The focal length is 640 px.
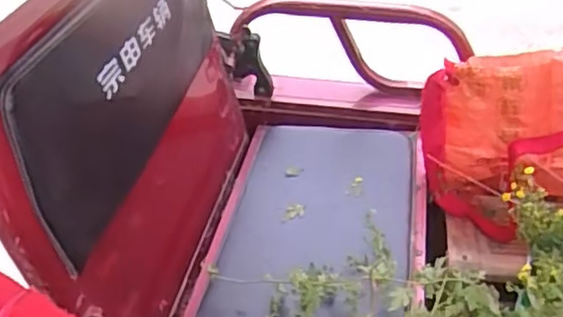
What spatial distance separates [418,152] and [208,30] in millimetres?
425

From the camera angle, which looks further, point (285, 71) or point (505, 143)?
point (285, 71)

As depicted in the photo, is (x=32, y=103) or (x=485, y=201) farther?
(x=485, y=201)

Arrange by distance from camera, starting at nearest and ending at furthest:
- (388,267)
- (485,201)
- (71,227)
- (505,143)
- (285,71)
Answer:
(71,227) → (388,267) → (505,143) → (485,201) → (285,71)

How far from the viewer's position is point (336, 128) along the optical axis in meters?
1.153

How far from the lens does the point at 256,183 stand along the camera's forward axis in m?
1.068

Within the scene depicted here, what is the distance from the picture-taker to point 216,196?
1085 millimetres

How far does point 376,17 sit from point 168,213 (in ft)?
1.616

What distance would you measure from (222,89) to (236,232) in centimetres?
30.8

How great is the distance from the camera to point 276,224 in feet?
3.191

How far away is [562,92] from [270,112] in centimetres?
51.9

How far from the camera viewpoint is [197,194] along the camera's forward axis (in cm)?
109.1

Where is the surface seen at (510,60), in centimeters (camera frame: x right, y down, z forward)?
(33.8, -14.5, 92.6)

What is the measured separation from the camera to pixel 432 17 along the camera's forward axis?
108.5 centimetres

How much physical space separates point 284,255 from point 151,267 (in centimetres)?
19.5

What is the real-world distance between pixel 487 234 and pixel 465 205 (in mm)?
61

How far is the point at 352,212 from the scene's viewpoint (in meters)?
0.964

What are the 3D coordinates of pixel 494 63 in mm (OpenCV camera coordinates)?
(316, -140, 931)

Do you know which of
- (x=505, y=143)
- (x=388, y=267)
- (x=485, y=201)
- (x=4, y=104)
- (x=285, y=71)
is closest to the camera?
(x=4, y=104)

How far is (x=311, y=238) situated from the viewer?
3.127 feet

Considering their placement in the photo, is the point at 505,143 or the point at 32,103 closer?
the point at 32,103

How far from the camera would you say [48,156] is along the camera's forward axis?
63.6 centimetres

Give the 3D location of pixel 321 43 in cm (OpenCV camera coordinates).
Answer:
(7.4, -21.5, 118.8)
